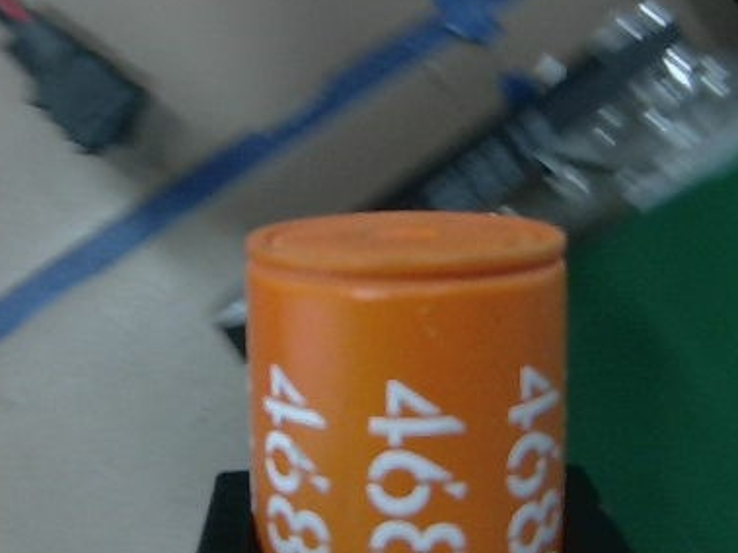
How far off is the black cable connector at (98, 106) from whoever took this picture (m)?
0.230
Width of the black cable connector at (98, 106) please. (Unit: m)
0.020
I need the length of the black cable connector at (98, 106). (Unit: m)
0.039
